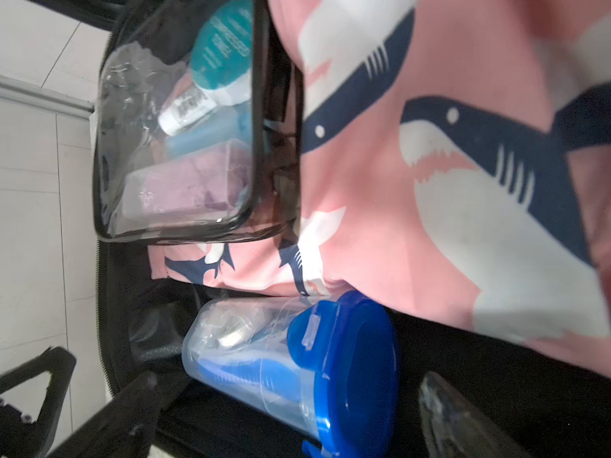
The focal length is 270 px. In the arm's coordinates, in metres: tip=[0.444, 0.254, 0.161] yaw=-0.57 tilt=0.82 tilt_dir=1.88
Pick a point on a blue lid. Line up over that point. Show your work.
Blue lid: at (342, 343)
Spot straight below the gripper: (337, 349)
Error right in the picture: about 0.000 m
Error up in the picture: about 0.001 m
Picture right, in the arm's axes = (cos(yaw), sin(yaw)) = (cos(-0.57), sin(-0.57)) = (0.842, -0.540)
Picture up, in the arm's axes = (-sin(yaw), cos(yaw)) = (0.540, 0.842)
Move = error right * picture right + error up * picture up = 0.000 * (0.842, -0.540) + 0.001 * (0.540, 0.842) = (0.001, 0.001) m
New position = tip + move = (0.444, 0.254) + (0.001, 0.001) = (0.445, 0.255) m
Length of the move = sqrt(0.001^2 + 0.001^2) = 0.001 m
Already lined up (within 0.02 m)? 0.001 < 0.02, so yes
